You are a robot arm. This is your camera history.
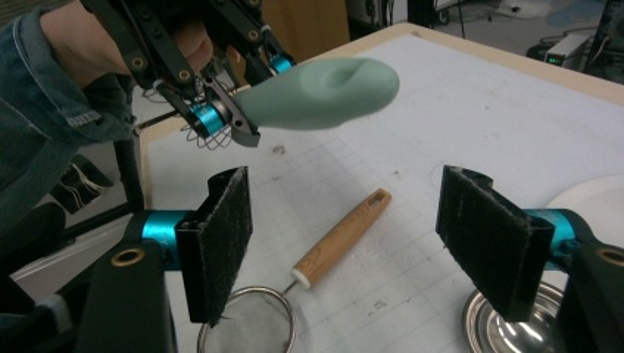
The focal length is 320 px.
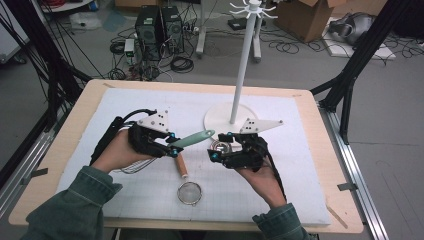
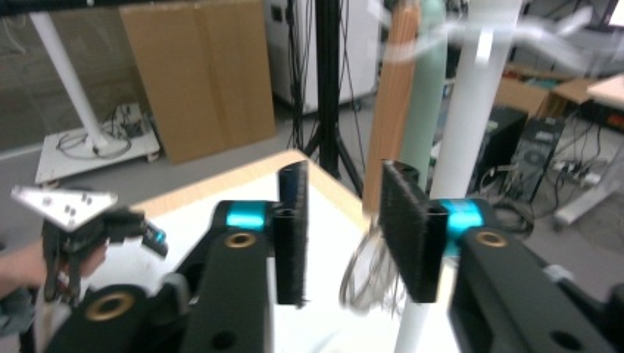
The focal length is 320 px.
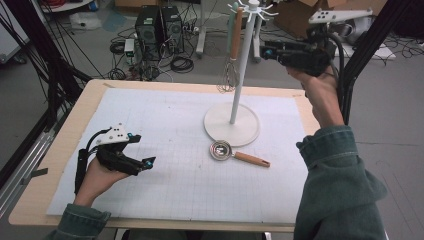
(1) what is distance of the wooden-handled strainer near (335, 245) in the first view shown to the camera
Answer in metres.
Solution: Somewhere near 0.263 m.
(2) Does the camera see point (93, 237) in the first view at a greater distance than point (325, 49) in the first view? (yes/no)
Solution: no
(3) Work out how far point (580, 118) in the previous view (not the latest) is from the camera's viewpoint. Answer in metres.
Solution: It's roughly 2.364 m from the lens.
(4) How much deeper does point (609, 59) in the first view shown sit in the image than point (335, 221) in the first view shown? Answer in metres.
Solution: About 0.955 m further away.
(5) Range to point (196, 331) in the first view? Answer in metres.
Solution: Looks like 0.257 m.
